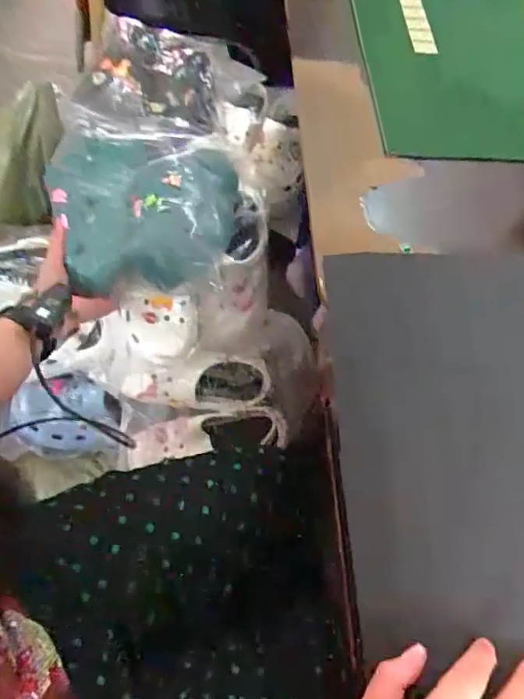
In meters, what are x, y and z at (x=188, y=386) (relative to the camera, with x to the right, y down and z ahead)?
(-0.107, 0.054, 0.814)

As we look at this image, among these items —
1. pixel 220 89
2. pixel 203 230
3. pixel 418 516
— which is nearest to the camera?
pixel 203 230

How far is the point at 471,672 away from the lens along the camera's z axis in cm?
35.1

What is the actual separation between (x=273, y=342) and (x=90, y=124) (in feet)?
1.246

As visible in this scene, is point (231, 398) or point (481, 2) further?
point (481, 2)

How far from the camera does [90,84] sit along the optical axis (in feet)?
2.790

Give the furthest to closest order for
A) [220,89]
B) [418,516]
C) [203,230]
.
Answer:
[220,89] > [418,516] > [203,230]

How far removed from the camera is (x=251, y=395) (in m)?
0.835

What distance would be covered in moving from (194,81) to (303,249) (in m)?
0.323

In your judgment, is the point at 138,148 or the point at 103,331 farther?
the point at 103,331

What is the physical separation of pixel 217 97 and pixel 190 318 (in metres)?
0.416

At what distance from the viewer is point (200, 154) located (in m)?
0.730

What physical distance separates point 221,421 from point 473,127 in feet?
2.130

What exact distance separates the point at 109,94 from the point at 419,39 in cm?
49.7

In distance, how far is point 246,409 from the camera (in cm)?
84.1

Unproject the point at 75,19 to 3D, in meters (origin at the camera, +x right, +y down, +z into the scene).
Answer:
(-0.366, -0.647, 1.093)

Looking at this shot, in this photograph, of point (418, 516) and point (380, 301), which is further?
point (380, 301)

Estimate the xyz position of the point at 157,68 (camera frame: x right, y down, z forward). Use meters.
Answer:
(-0.163, -0.441, 0.875)

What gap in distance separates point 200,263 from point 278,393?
0.256 meters

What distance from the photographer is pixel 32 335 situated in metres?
0.575

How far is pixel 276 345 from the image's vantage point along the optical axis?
83.1cm

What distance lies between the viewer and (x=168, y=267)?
26.23 inches

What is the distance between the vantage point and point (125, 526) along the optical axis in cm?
55.0
